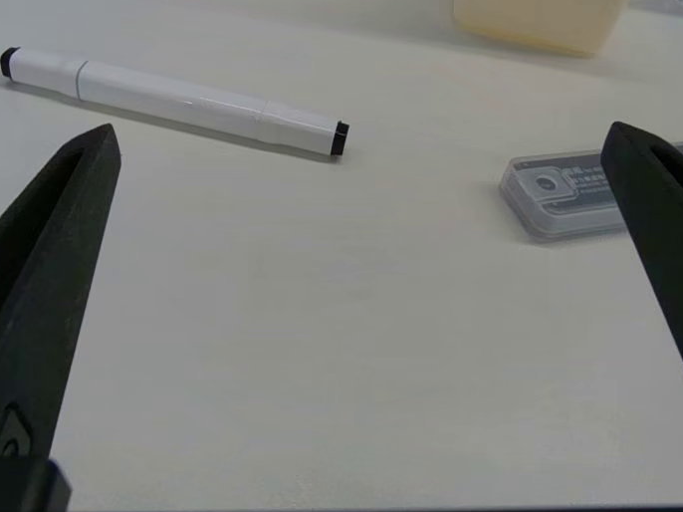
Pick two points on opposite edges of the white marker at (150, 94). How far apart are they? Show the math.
Actual size ≈ 15.3 cm
Endpoints: (0, 60), (345, 139)
Size in pixels = √((345 − 0)² + (139 − 60)²) = 354 px
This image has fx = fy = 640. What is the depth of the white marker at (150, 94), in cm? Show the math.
Distance = focal length × actual size / size in pixels = 640 × 15.3 / 354 = 27.7 cm
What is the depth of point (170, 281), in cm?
21.5
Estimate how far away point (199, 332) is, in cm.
20.2
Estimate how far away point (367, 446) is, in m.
0.18
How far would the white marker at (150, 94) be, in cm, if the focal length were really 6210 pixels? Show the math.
Distance = focal length × actual size / size in pixels = 6210 × 15.3 / 354 = 268.4 cm
